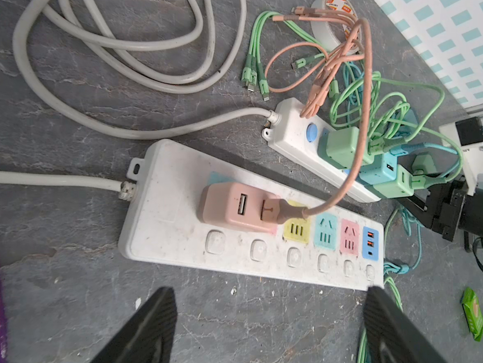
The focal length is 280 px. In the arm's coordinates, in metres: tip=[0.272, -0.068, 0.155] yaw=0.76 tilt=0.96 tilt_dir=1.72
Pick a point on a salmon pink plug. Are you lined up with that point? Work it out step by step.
Salmon pink plug: pixel (231, 208)
Where the gripper would land, going straight down: (143, 263)
Error right in the picture ~ 0.027 m
Error up in the picture ~ 0.035 m
Picture right, in the arm's axes = (cos(yaw), sin(yaw)) = (cos(0.76), sin(0.76)) = (0.725, 0.689)
Picture up, in the arm's axes = (-sin(yaw), cos(yaw)) = (-0.689, 0.725)
Move = error right * picture right + error up * picture up = 0.027 * (0.725, 0.689) + 0.035 * (-0.689, 0.725) = (-0.005, 0.044) m
New position = tip + move = (0.272, -0.068) + (-0.005, 0.044) = (0.267, -0.024) m
Distance to move = sqrt((-0.005)**2 + 0.044**2) = 0.044 m
Lined up (within 0.02 m)? 0.044 >= 0.02, so no
